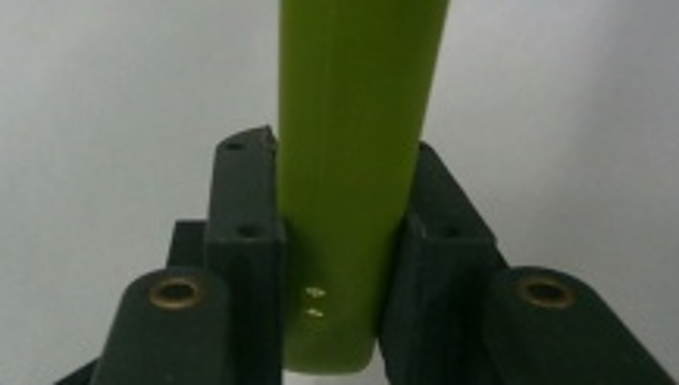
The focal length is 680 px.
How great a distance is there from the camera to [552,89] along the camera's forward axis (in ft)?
0.63

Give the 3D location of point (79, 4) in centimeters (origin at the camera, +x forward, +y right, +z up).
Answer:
(20.1, -8.1, 5.9)

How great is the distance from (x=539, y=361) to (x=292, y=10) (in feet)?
0.13

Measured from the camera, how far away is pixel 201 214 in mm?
167

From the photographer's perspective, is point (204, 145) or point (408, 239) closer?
point (408, 239)

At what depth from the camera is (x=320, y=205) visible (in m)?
0.08

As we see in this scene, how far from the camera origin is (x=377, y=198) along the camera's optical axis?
0.264ft

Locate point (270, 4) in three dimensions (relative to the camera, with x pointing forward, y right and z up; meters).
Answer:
(0.206, -0.022, 0.058)

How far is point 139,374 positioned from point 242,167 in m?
0.04

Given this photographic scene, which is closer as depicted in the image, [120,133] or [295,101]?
[295,101]

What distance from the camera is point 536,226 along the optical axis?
0.17m

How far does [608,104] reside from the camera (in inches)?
7.48

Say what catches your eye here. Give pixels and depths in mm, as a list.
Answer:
- upright lime-green handle (367, 45): 67 mm

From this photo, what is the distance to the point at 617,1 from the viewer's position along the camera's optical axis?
21.0cm

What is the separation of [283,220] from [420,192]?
1.8 centimetres

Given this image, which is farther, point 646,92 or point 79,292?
point 646,92

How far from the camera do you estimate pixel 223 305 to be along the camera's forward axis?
7.1 cm

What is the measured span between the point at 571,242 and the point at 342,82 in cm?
11.5
